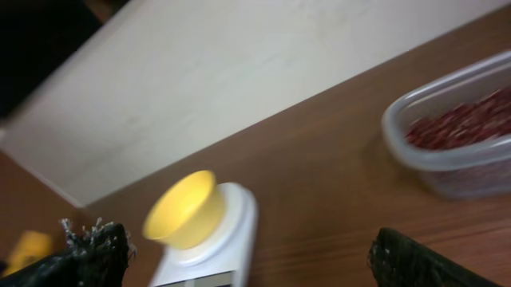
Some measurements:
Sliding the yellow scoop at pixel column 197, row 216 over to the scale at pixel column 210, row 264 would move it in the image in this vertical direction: down.
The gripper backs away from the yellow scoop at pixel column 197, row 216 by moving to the right.
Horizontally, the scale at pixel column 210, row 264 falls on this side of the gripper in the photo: left
